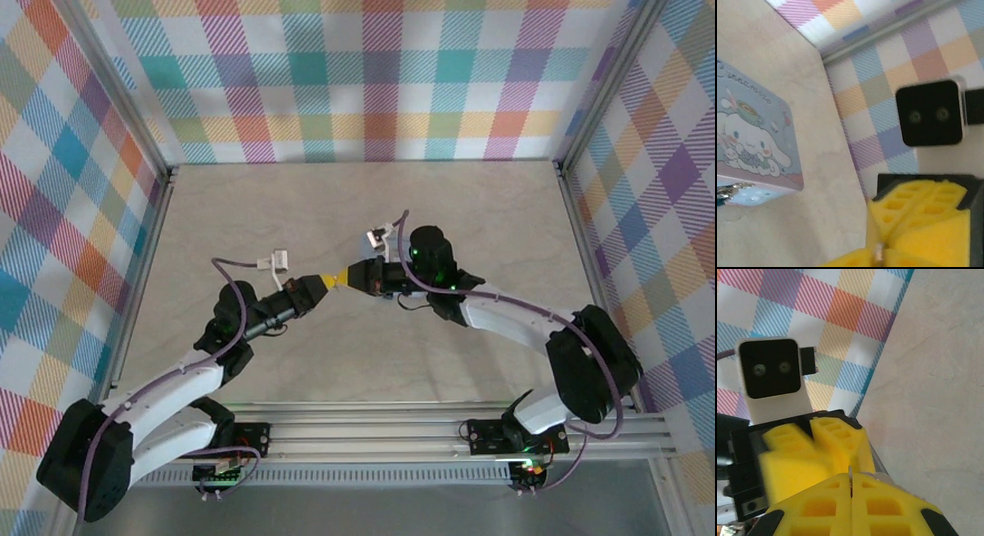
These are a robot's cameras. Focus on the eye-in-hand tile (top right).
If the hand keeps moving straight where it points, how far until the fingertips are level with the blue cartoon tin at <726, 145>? 5.9 in
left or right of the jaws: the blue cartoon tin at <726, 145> left
